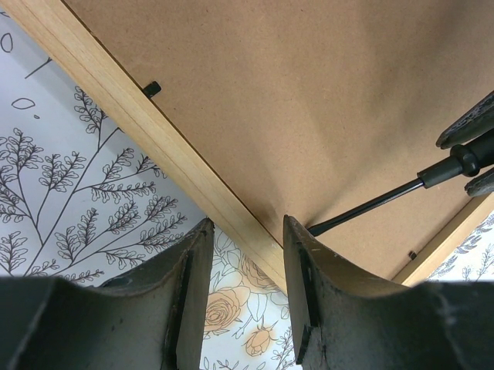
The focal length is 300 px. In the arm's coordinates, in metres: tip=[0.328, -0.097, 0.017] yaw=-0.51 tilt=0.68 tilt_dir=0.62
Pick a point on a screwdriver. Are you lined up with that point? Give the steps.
Screwdriver: pixel (467, 158)
Going straight down, the gripper lands at: (247, 225)
Error right in the image ≈ 0.091 m
Error up in the image ≈ 0.035 m
Image right, in the arm's axes = (cos(yaw), sin(yaw)) = (cos(-0.51), sin(-0.51)) = (0.873, -0.488)
Image up, in the arm's axes = (-sin(yaw), cos(yaw)) = (0.488, 0.873)
Move = error right · image right + error up · image up = 0.091 · (0.873, -0.488) + 0.035 · (0.488, 0.873) = (0.097, -0.014) m
New position = tip + move = (0.328, -0.097) + (0.097, -0.014) = (0.425, -0.111) m
Distance to move = √(0.097² + (-0.014)²) = 0.098 m
Lined up (within 0.02 m)? 0.098 ≥ 0.02, so no
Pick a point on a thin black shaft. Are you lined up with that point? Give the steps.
Thin black shaft: pixel (321, 227)
Going straight down, the gripper lands at: (247, 225)
Error right in the image ≈ 0.040 m
Error up in the image ≈ -0.005 m
Image right, in the arm's axes = (cos(yaw), sin(yaw)) = (cos(-0.51), sin(-0.51)) = (0.873, -0.488)
Image up, in the arm's axes = (-sin(yaw), cos(yaw)) = (0.488, 0.873)
Move = error right · image right + error up · image up = 0.040 · (0.873, -0.488) + (-0.005) · (0.488, 0.873) = (0.032, -0.024) m
New position = tip + move = (0.328, -0.097) + (0.032, -0.024) = (0.360, -0.121) m
Distance to move = √(0.032² + (-0.024)²) = 0.040 m
Lined up (within 0.02 m)? 0.040 ≥ 0.02, so no
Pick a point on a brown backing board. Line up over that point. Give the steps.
Brown backing board: pixel (316, 103)
Going straight down, the gripper lands at: (247, 225)
Error right in the image ≈ 0.035 m
Error up in the image ≈ 0.058 m
Image right, in the arm's axes = (cos(yaw), sin(yaw)) = (cos(-0.51), sin(-0.51)) = (0.873, -0.488)
Image up, in the arm's axes = (-sin(yaw), cos(yaw)) = (0.488, 0.873)
Move = error right · image right + error up · image up = 0.035 · (0.873, -0.488) + 0.058 · (0.488, 0.873) = (0.059, 0.034) m
New position = tip + move = (0.328, -0.097) + (0.059, 0.034) = (0.387, -0.063) m
Distance to move = √(0.059² + 0.034²) = 0.068 m
Already lined up (within 0.02 m)? 0.068 ≥ 0.02, so no
